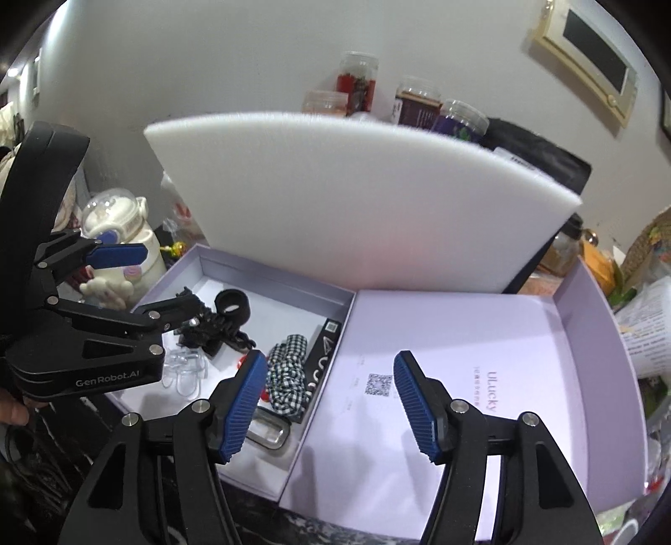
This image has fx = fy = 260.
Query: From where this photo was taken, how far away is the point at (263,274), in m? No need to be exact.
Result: The range from the camera to the point at (263,274) is 0.30m.
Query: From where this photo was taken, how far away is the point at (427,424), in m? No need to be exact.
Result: The range from the camera to the point at (427,424) is 0.07m.
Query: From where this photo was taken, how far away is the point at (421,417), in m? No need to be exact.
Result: The range from the camera to the point at (421,417) is 0.08m.
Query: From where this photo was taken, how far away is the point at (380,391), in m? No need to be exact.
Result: The range from the camera to the point at (380,391) is 0.18m.
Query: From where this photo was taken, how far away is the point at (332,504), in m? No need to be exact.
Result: The range from the camera to the point at (332,504) is 0.12m.
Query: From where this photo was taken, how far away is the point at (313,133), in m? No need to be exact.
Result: The range from the camera to the point at (313,133) is 0.13m.
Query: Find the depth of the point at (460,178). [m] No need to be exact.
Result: The z-distance from the camera to the point at (460,178) is 0.14m.
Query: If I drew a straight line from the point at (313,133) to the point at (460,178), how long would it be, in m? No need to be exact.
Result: A string stretched from the point at (313,133) to the point at (460,178) would measure 0.10m.
